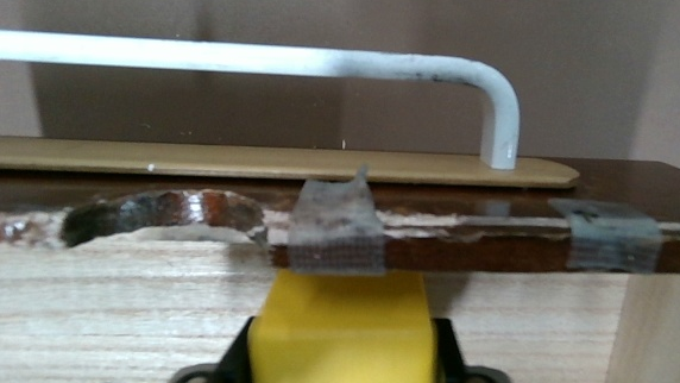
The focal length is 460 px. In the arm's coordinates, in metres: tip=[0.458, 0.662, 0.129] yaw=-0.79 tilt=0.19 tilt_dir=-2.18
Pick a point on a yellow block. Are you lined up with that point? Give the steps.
Yellow block: at (342, 363)
Spot straight below the gripper: (353, 343)
Gap right in the picture ≈ -0.001 m
Gap up in the picture ≈ 0.022 m, after correcting for the viewing angle (in raw pixels, the point is below the landing spot)
Picture right, in the arm's axes = (cos(yaw), sin(yaw)) = (cos(-0.79), sin(-0.79)) = (0.704, -0.710)
Picture up, in the arm's axes = (-sin(yaw), cos(yaw)) = (0.710, 0.704)
Move = gap right × picture right + gap up × picture up = -0.001 × (0.704, -0.710) + 0.022 × (0.710, 0.704) = (0.015, 0.016) m
Goal = tip + move = (0.458, 0.662) + (0.015, 0.016) = (0.473, 0.678) m
Distance to move = √(0.015² + 0.016²) = 0.022 m
Lined up (within 0.02 m)? 0.022 ≥ 0.02, so no
